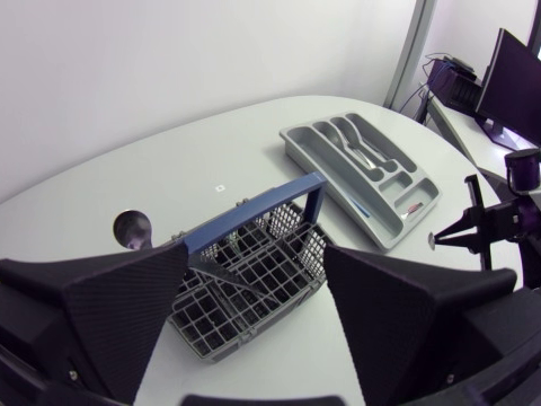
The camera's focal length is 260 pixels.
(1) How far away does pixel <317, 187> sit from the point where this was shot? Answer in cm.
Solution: It's 27 centimeters away.
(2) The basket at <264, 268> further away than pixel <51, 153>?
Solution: nope
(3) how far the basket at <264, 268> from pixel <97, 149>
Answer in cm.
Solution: Roughly 55 centimeters.
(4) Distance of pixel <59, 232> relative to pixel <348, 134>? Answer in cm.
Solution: About 76 centimeters apart.
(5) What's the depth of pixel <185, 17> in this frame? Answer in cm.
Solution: I'd say 45 centimeters.
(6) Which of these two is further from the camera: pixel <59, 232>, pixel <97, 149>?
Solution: Pixel <97, 149> is deeper.
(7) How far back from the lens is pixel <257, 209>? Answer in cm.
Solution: 23 centimeters or so.
